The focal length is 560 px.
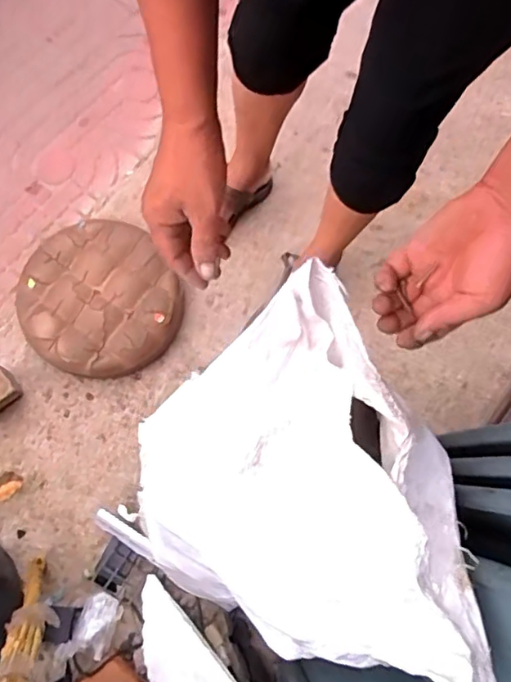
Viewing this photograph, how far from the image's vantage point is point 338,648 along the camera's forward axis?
531mm

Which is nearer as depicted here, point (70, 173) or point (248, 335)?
point (248, 335)

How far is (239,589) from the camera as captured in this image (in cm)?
57.6

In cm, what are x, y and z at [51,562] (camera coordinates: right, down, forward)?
(-38.7, 42.2, 104.7)

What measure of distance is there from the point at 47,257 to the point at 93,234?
10.4 cm

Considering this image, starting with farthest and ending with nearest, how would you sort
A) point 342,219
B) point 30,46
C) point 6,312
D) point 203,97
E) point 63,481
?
point 30,46 > point 6,312 > point 63,481 > point 342,219 > point 203,97

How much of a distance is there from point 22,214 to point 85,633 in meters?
0.897

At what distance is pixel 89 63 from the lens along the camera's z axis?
140.8 cm

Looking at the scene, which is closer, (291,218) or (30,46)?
(291,218)

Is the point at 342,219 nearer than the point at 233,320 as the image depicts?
Yes

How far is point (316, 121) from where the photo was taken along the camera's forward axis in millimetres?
1326

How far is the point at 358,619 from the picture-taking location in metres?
0.516

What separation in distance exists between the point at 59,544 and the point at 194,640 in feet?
1.058

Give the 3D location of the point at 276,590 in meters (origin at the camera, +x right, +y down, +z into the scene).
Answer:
(0.021, 0.249, 0.556)

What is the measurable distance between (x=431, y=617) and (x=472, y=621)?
4.3cm

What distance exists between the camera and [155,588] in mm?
1023

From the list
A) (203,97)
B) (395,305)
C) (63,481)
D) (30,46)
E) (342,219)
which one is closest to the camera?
(203,97)

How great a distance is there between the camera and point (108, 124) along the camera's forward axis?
135.0 cm

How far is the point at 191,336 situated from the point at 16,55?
0.895m

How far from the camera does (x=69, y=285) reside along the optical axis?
1119mm

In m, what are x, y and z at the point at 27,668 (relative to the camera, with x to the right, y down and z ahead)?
(-0.270, 0.388, 0.648)

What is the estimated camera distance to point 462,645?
480mm

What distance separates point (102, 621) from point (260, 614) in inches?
22.12
